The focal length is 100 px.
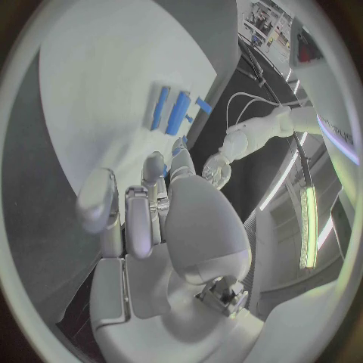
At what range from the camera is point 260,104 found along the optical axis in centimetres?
49.8

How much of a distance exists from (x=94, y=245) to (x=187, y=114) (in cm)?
37.6

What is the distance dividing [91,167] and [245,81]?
847mm

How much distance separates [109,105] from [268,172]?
1426 millimetres

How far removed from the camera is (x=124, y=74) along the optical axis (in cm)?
6.3

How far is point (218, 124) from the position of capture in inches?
29.07

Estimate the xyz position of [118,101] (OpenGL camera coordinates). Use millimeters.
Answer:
(-57, 60, -76)

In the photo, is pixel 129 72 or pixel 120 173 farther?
pixel 120 173

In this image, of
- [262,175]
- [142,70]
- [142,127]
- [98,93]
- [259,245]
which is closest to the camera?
[98,93]

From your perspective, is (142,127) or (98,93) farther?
(142,127)

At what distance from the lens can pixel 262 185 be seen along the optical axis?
102.2 cm

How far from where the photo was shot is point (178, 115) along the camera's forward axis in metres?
0.152

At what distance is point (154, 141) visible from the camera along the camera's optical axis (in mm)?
194

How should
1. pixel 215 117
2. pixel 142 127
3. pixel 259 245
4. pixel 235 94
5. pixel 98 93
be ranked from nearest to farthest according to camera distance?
pixel 98 93, pixel 142 127, pixel 235 94, pixel 215 117, pixel 259 245

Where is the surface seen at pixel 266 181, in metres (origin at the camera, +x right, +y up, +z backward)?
(1.092, -0.001, -0.976)

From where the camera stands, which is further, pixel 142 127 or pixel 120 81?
pixel 142 127

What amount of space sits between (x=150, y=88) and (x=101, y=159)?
0.289 feet

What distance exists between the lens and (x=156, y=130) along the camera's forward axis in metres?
0.174

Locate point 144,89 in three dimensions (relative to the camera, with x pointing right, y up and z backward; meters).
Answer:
(-0.038, 0.082, -0.093)

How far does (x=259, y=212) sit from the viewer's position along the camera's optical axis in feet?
6.146

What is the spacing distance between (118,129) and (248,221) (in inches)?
89.82

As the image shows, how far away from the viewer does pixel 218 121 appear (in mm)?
719

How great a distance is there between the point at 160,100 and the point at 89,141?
0.293 feet
